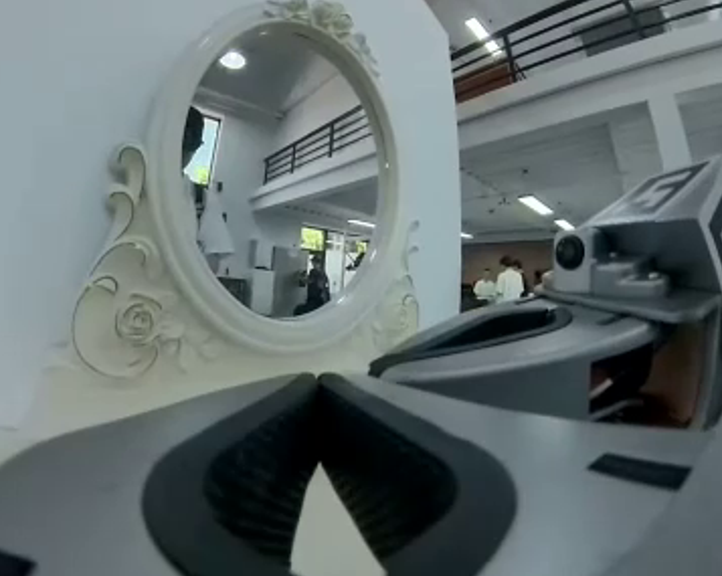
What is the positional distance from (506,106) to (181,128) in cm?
304.7

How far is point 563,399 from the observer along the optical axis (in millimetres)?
93

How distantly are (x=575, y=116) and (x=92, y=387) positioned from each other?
3.13 m

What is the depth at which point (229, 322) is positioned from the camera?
422 mm

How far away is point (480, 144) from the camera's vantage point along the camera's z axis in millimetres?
2801

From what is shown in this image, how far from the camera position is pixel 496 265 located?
5905 mm

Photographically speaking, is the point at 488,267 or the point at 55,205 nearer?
the point at 55,205

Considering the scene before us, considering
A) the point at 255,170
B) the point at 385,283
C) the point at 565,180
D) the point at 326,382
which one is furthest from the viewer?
the point at 565,180

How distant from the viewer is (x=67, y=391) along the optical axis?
28.4 cm

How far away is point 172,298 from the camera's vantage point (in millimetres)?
372

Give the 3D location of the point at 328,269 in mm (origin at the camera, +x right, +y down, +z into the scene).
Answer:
(-63, -35, 593)

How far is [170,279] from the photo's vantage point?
36.6 cm

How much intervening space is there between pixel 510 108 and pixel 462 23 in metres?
2.98

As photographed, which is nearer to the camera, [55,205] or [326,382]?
[326,382]

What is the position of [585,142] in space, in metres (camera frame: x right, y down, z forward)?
(2.441, -1.400, 2.660)

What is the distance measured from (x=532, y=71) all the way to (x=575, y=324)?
3.69 metres

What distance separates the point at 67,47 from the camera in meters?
0.23
